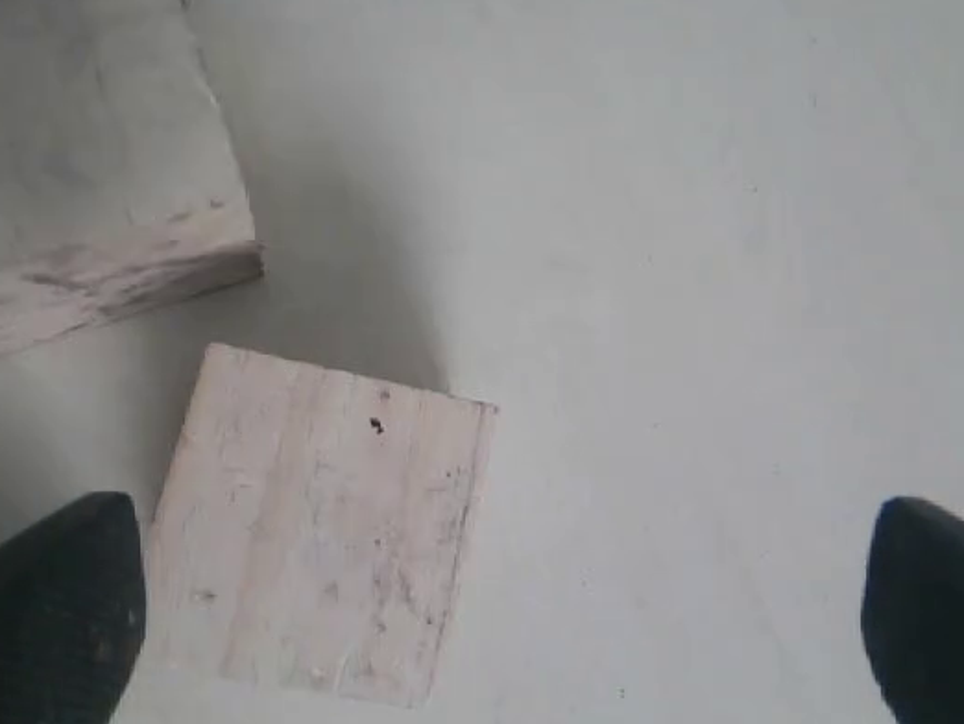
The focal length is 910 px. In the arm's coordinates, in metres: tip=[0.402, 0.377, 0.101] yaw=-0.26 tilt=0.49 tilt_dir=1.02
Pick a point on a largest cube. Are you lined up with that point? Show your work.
Largest cube: at (54, 122)
Going straight down, the gripper lands at: (454, 511)
Offset right in the image ≈ -0.073 m
Offset up in the image ≈ 0.067 m
Image right, in the arm's axes = (cos(yaw), sin(yaw)) = (cos(-0.26), sin(-0.26)) = (0.966, -0.257)
Image up, in the arm's axes = (-sin(yaw), cos(yaw)) = (0.257, 0.966)
Move = offset right * image right + offset up * image up = -0.073 * (0.966, -0.257) + 0.067 * (0.257, 0.966) = (-0.053, 0.083) m
Target = tip + move = (0.402, 0.377) + (-0.053, 0.083) = (0.349, 0.460) m
Length of the move = sqrt((-0.053)^2 + 0.083^2) = 0.098 m
Lined up (within 0.02 m)? 0.098 >= 0.02, so no
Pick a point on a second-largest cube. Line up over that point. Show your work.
Second-largest cube: at (322, 545)
Going straight down, the gripper lands at: (454, 511)
Offset right in the image ≈ -0.023 m
Offset up in the image ≈ -0.006 m
Image right, in the arm's axes = (cos(yaw), sin(yaw)) = (cos(-0.26), sin(-0.26)) = (0.966, -0.257)
Image up, in the arm's axes = (-sin(yaw), cos(yaw)) = (0.257, 0.966)
Move = offset right * image right + offset up * image up = -0.023 * (0.966, -0.257) + (-0.006) * (0.257, 0.966) = (-0.024, 0.000) m
Target = tip + move = (0.402, 0.377) + (-0.024, 0.000) = (0.378, 0.377) m
Length of the move = sqrt((-0.024)^2 + 0.000^2) = 0.024 m
Already lined up (within 0.02 m)? 0.024 >= 0.02, so no
